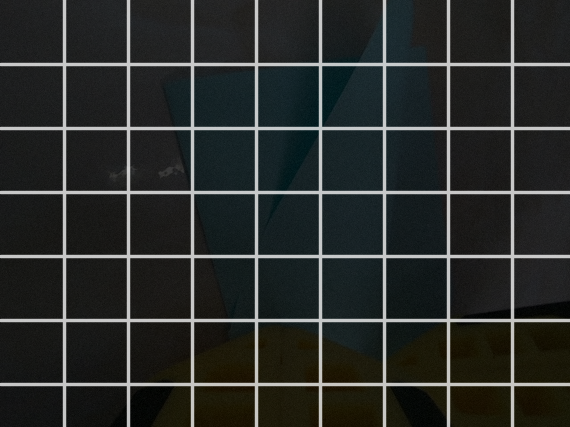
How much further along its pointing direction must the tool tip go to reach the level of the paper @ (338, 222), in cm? 1.2 centimetres
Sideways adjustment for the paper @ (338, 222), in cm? 1.5 centimetres to the right
